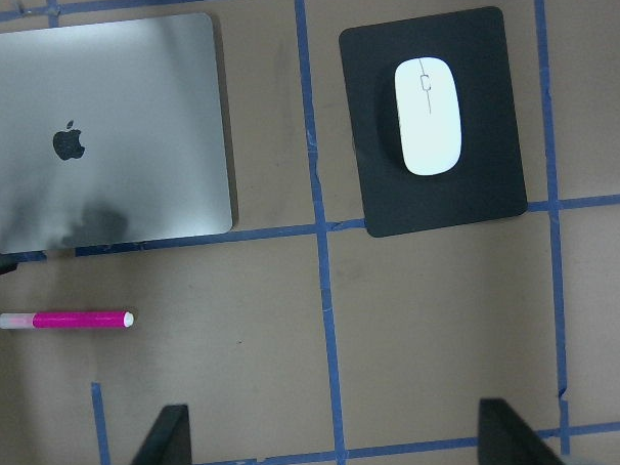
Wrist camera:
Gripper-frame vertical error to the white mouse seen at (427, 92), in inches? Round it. up: 6 inches
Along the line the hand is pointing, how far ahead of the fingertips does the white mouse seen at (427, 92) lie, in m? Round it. 0.31 meters
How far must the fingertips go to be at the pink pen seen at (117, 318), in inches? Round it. 14 inches
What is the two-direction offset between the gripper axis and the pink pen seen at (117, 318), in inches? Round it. left: 7 inches and down: 2 inches
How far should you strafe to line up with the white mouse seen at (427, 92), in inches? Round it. right: 4 inches
